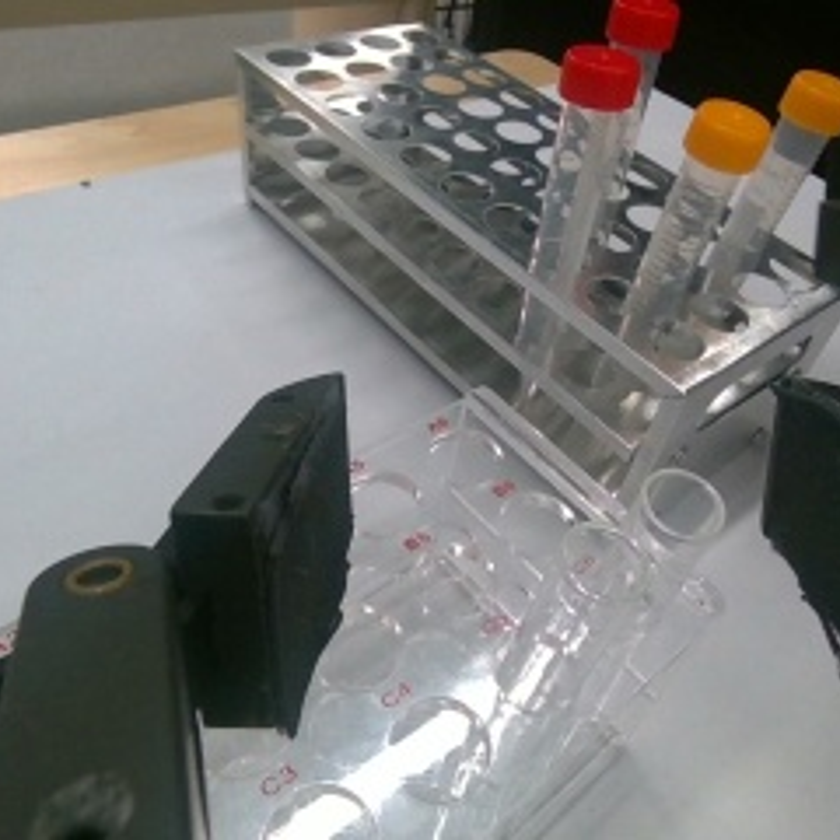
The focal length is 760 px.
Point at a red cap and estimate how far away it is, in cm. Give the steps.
Pixel: (600, 75)
Endpoints: (561, 78), (638, 78)
Span in pixels = 638 - 561 = 77 px
Actual span: about 2.0 cm
Distance = focal length * actual span / span in pixels = 760 * 2.0 / 77 = 19.7 cm
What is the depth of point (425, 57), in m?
0.339
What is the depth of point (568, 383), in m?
0.245
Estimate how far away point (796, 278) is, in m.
0.254
